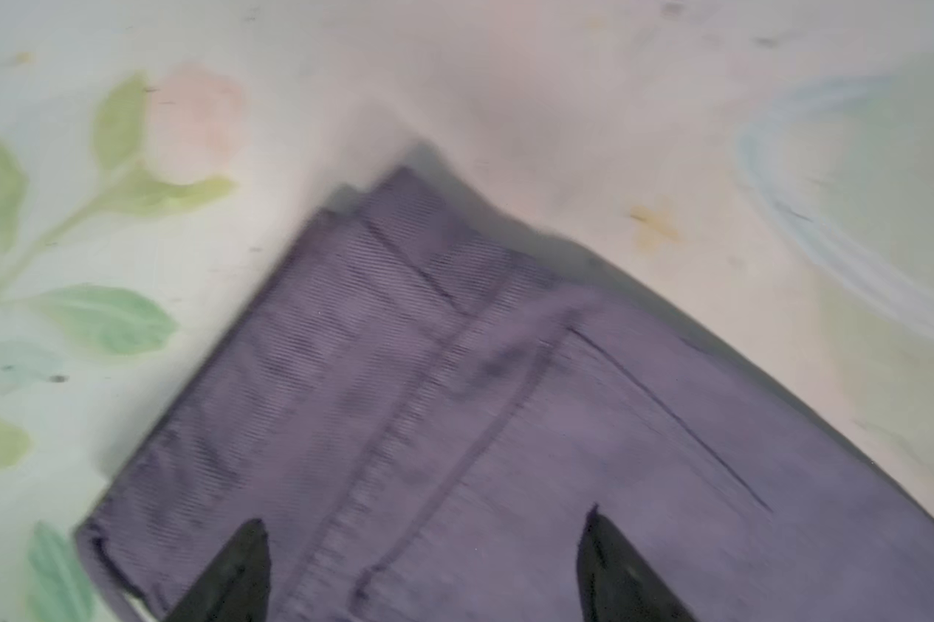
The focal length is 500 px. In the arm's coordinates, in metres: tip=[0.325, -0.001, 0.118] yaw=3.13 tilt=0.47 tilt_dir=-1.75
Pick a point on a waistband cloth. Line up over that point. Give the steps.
Waistband cloth: pixel (462, 381)
Where the gripper would land: (400, 369)
Error right in the picture: about 0.025 m
Error up in the picture: about -0.006 m
Picture right, in the arm's axes = (cos(yaw), sin(yaw)) = (cos(3.13), sin(3.13)) = (-1.000, 0.012)
Picture up, in the arm's axes = (-sin(yaw), cos(yaw)) = (-0.012, -1.000)
Move = error right * picture right + error up * picture up = 0.025 * (-1.000, 0.012) + (-0.006) * (-0.012, -1.000) = (-0.025, 0.006) m
Goal = tip + move = (0.325, -0.001) + (-0.025, 0.006) = (0.300, 0.005) m
Length of the move = sqrt((-0.025)^2 + 0.006^2) = 0.026 m
Lined up before the move (within 0.02 m)? 0.026 >= 0.02, so no
